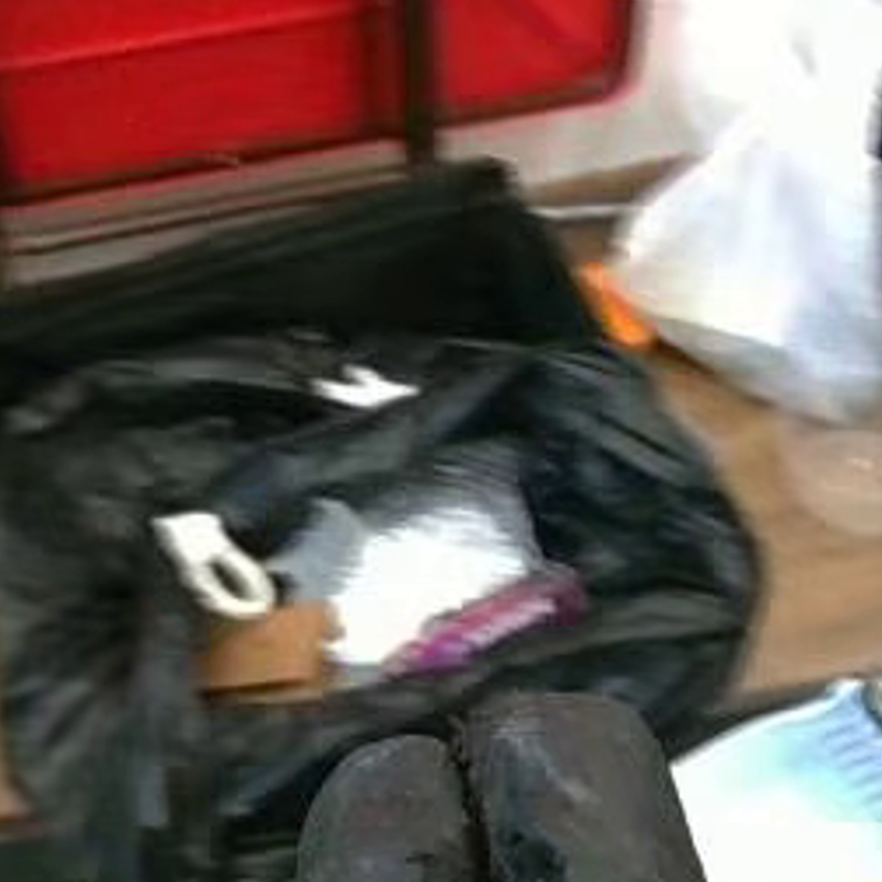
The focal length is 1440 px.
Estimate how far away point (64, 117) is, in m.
1.198
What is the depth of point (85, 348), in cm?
100.3
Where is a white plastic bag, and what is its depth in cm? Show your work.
Position in the image: (754, 260)
Endpoints: (753, 394), (764, 52)
Apparent size = √((764 - 753)² + (394 - 52)²) = 342 px
Physical size ≈ 30.2 cm
Depth = focal length · physical size / apparent size = 1440 · 30.2 / 342 = 127.2 cm
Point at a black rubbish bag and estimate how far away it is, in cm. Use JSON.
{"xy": [173, 789], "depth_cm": 83.3}
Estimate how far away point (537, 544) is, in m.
1.034
